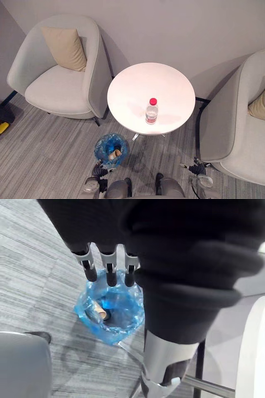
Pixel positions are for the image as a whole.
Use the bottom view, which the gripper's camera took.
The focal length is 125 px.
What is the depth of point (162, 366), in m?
0.079
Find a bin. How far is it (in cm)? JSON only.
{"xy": [111, 309], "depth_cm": 58.1}
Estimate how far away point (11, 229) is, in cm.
47.5
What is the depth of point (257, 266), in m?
0.050
